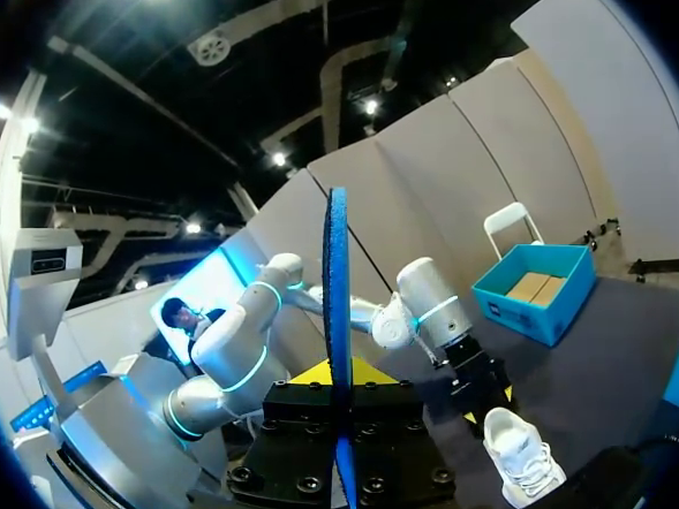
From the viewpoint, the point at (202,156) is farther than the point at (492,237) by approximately 1.78 meters.
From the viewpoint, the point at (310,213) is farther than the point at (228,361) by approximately 1.45 meters.
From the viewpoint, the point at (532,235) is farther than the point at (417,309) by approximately 1.24 meters.
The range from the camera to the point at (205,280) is 1.86 meters.
